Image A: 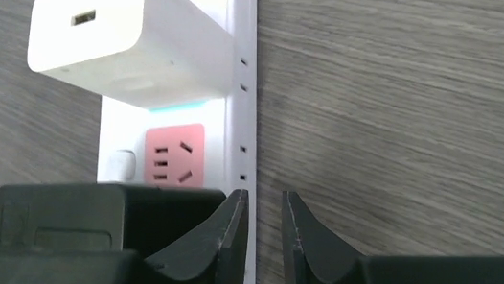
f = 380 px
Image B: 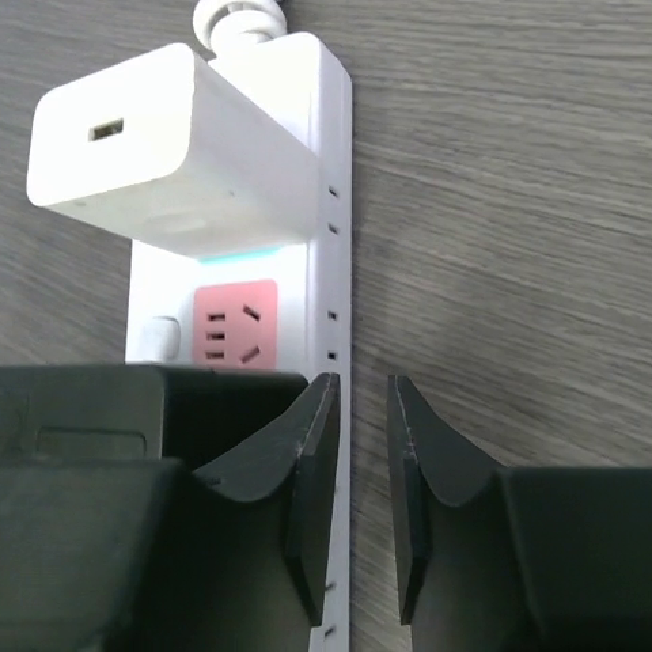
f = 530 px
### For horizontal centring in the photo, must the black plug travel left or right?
right

